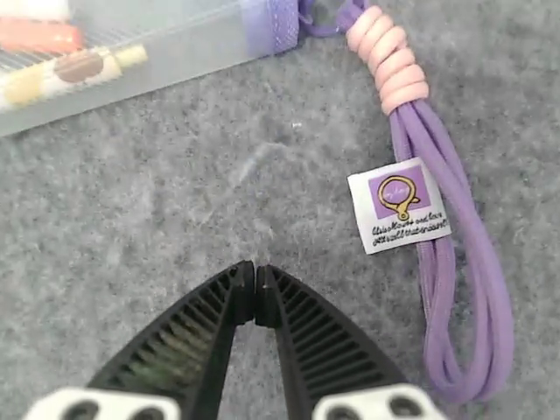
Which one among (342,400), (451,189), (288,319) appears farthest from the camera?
(451,189)

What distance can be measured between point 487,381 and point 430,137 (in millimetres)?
79

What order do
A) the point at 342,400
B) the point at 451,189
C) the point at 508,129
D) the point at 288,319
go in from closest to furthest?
the point at 342,400 → the point at 288,319 → the point at 451,189 → the point at 508,129

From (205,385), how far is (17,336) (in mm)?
87

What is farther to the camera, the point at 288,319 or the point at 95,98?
the point at 95,98

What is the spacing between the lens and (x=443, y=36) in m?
0.153

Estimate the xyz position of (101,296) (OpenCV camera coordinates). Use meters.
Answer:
(-0.063, 0.029, 0.134)

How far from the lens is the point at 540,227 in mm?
146

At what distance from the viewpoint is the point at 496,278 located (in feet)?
0.379

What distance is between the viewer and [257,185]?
0.142m

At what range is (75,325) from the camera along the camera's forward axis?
13.3 cm

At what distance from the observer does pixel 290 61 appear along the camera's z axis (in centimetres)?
14.8

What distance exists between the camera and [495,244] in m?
0.144

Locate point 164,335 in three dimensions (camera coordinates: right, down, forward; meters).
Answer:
(-0.030, 0.031, 0.097)

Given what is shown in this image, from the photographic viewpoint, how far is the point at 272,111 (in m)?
0.146

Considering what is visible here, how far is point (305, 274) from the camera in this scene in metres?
0.139

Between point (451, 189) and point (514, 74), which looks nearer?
point (451, 189)

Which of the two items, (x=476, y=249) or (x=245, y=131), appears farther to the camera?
(x=245, y=131)

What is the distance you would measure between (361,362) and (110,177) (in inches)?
4.11

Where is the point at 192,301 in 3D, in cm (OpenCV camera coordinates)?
(-2.7, 2.6, 11.2)

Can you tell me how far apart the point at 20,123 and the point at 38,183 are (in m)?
0.023

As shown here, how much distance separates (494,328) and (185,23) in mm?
147

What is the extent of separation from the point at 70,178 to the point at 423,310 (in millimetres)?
132
